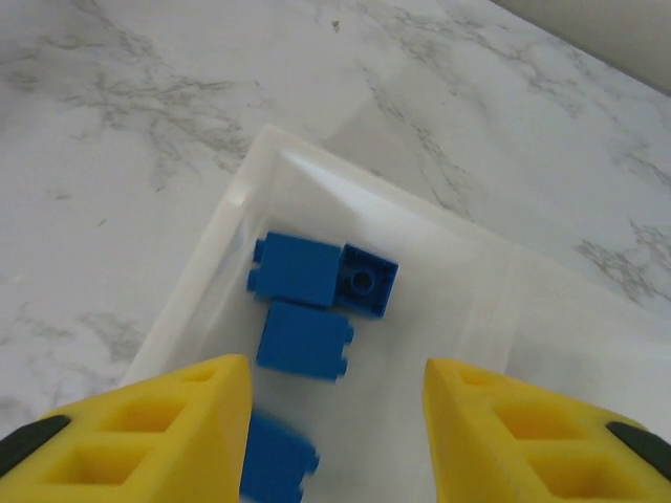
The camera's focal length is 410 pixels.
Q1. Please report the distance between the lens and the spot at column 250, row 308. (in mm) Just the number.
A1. 227

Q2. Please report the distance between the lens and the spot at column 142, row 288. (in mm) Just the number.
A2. 219

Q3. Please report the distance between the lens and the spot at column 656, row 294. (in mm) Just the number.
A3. 290

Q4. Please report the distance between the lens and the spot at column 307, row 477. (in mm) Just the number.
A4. 212

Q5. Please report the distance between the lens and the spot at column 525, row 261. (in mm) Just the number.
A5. 182

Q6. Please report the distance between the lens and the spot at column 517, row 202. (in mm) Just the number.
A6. 283

